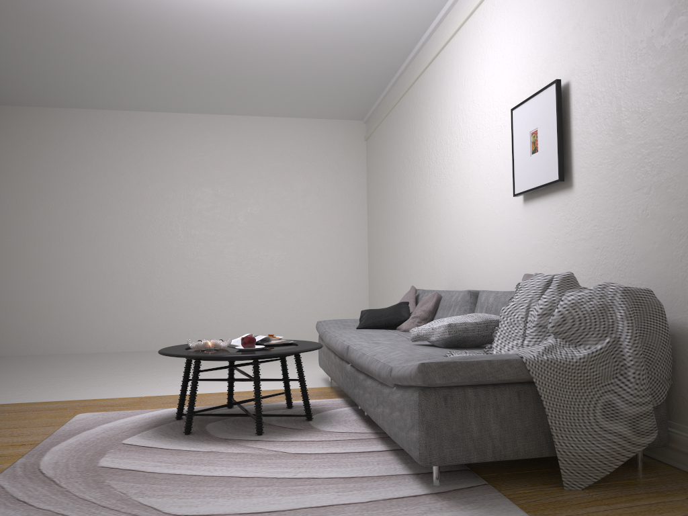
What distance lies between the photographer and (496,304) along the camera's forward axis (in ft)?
11.4

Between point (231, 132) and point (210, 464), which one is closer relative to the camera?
point (210, 464)

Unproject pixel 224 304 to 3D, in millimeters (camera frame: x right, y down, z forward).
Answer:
(-1964, 629, 8134)

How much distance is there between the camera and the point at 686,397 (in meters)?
2.45

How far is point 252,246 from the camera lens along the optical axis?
8.25m

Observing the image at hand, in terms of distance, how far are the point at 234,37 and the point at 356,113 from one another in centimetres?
278

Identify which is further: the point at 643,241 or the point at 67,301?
the point at 67,301

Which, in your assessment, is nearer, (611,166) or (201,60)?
(611,166)

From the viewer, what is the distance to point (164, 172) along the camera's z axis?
8.06 metres

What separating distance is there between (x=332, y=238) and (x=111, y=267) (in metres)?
2.98

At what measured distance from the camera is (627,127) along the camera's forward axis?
9.24 ft

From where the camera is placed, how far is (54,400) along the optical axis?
14.3 ft

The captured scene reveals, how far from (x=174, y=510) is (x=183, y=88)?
19.9ft

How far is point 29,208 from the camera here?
25.2 ft

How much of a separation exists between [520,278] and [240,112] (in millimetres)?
5495

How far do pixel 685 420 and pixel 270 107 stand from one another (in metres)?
6.67

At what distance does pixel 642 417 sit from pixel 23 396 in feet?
14.4

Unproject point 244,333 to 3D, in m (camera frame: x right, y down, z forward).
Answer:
(-1.69, 1.03, 8.17)

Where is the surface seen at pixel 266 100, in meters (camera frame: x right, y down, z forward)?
(-1.31, -2.04, 7.66)

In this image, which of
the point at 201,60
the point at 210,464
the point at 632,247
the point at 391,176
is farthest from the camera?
the point at 391,176

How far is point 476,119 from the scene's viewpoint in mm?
4626

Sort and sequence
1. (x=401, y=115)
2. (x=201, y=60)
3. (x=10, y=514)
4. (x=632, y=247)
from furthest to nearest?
1. (x=401, y=115)
2. (x=201, y=60)
3. (x=632, y=247)
4. (x=10, y=514)

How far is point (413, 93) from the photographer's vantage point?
628 cm
